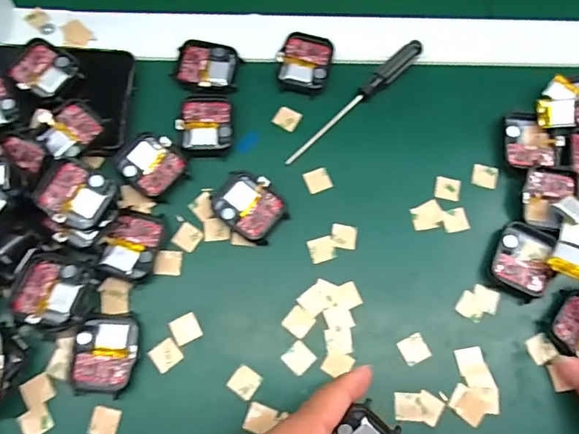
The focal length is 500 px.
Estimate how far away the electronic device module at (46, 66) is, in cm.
33.9
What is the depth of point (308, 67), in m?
0.358
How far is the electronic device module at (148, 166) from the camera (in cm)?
33.4
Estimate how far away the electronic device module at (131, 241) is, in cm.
31.7
